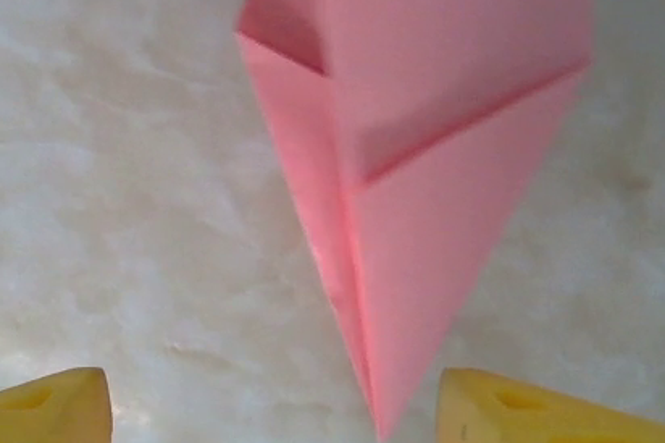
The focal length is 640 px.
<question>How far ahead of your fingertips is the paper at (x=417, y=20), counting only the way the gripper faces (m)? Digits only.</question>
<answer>0.114</answer>
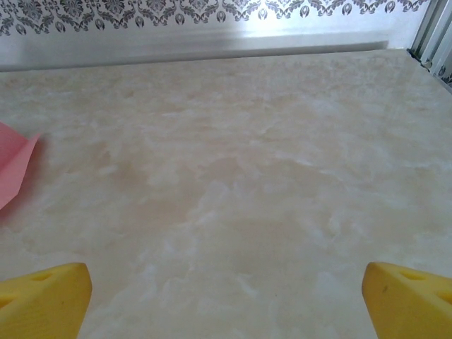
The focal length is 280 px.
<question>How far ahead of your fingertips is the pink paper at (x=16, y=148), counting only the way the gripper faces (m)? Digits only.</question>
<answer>0.187</answer>
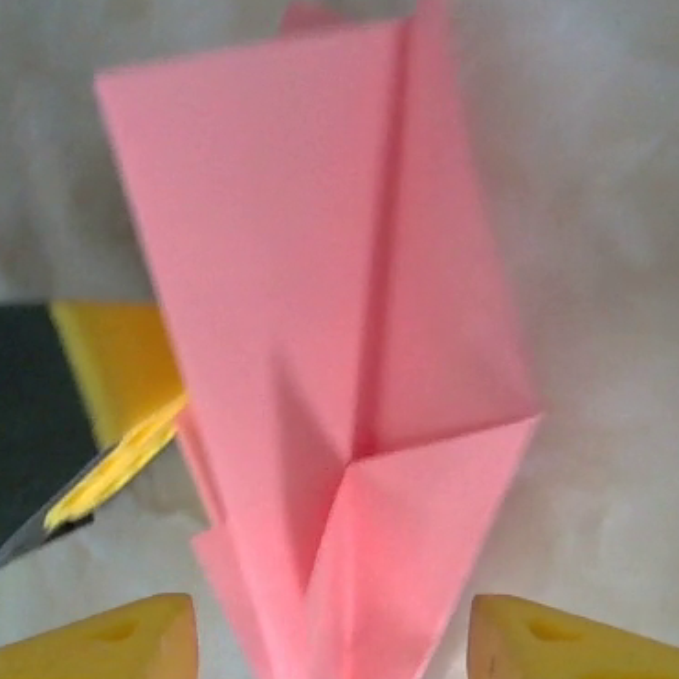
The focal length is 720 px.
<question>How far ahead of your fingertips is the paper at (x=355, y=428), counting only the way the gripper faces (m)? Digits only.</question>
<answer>0.065</answer>
